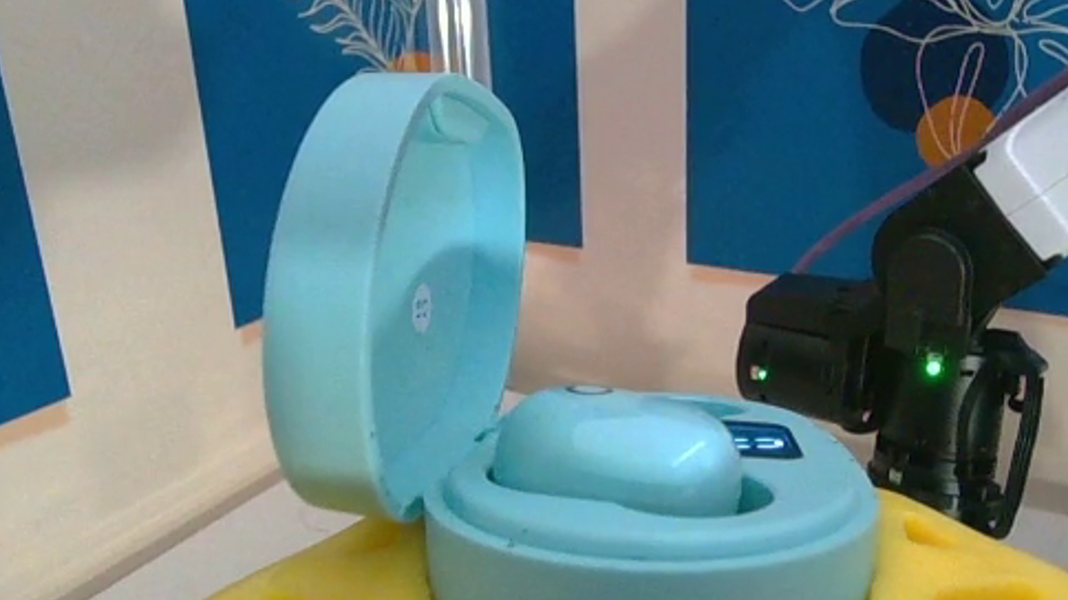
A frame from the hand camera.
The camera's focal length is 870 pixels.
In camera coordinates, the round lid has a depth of 0.079 m.
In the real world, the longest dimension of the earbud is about 0.024 m.
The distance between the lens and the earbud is 0.081 m.
